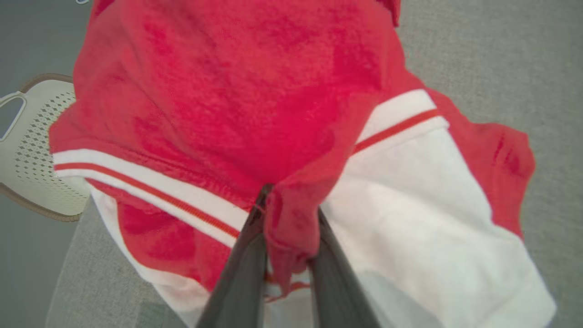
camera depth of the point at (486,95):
14 cm.
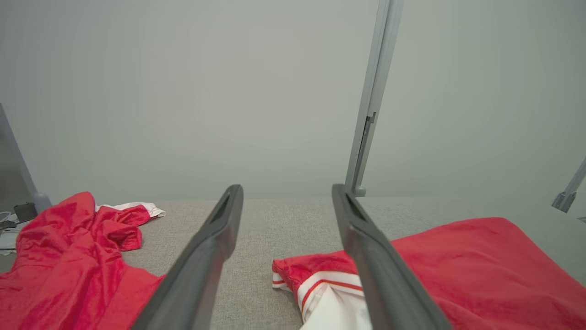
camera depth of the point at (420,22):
60 cm.
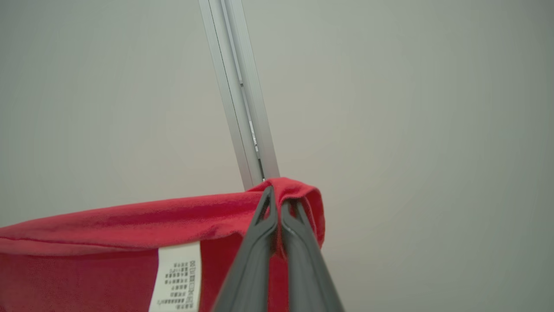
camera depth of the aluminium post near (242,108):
39 cm.
